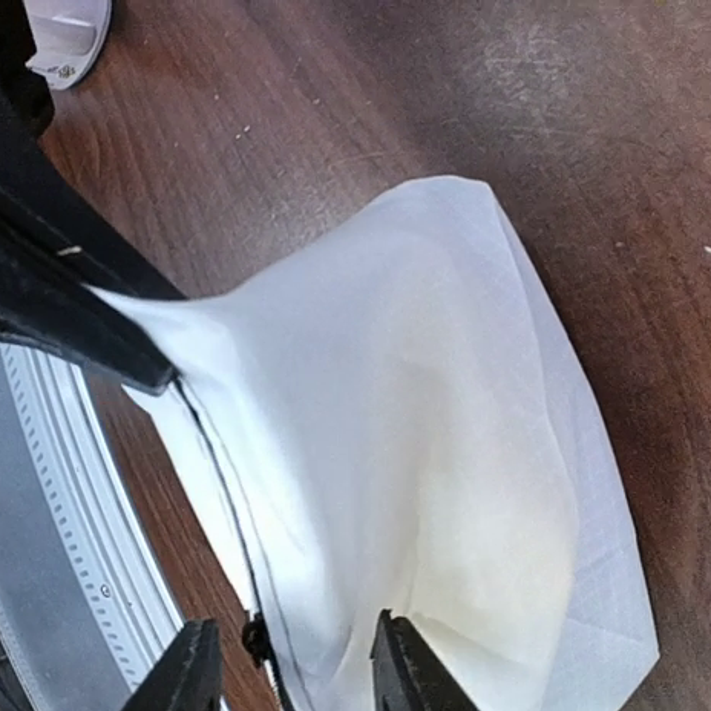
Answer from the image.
For the next grasp on the white pouch at pixel (370, 417), shift left or shift right? Answer in a sentence.

I'd say right.

How far does the white pouch at pixel (370, 417) lie from the point of view of this shot? Answer in a sentence.

I'd say 9.1 cm.

